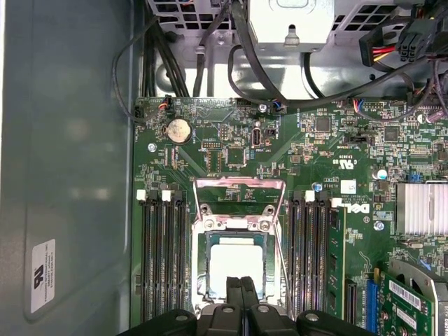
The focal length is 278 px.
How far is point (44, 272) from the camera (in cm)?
13.0
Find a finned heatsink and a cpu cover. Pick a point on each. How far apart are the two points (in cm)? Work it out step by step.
Finned heatsink: pixel (422, 207), depth ≈ 22.3 cm
Cpu cover: pixel (218, 182), depth ≈ 23.2 cm
Offset in the image plane ≈ 16.8 cm
Depth offset = 23.2 − 22.3 = 0.9 cm
Distance = √(offset in the image plane² + depth offset²) = √(16.8² + 0.9²) = 16.8 cm
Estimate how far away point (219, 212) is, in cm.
23.7
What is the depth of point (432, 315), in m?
0.16
